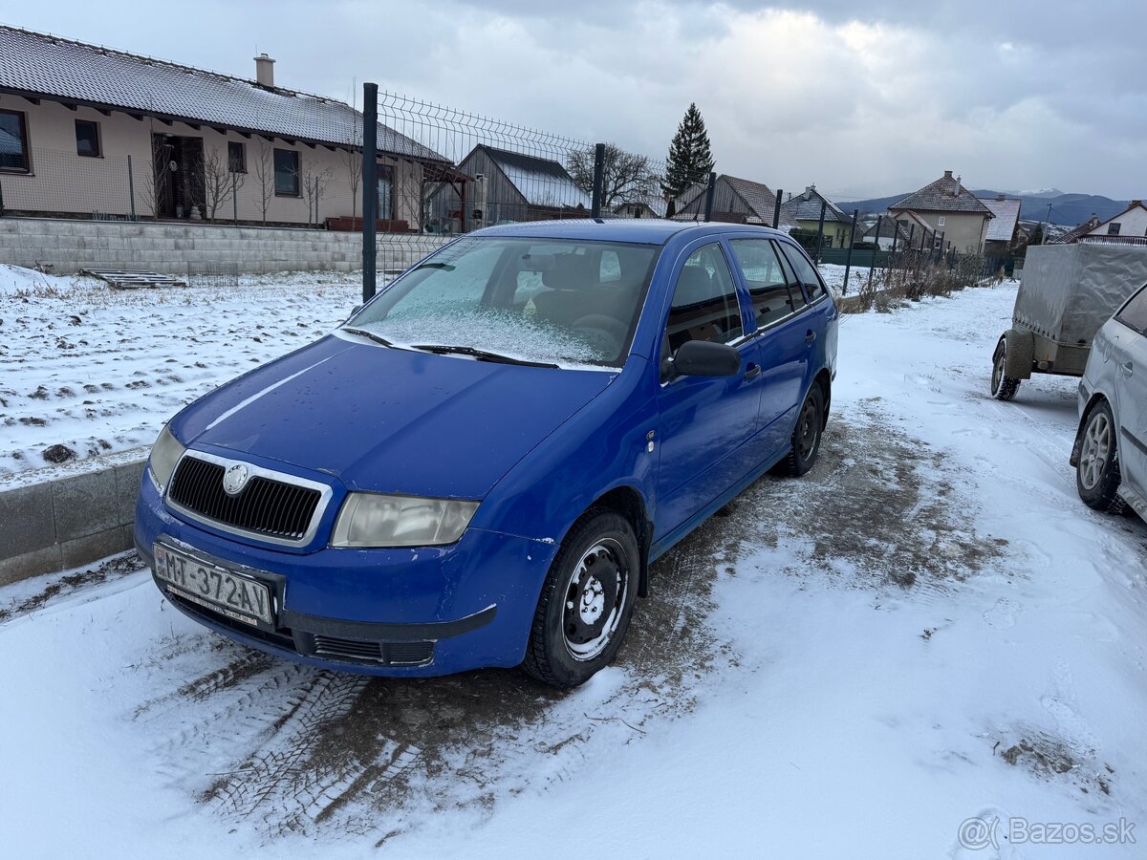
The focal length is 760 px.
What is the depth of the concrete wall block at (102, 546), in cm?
348.9
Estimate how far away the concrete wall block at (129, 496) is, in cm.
358.2
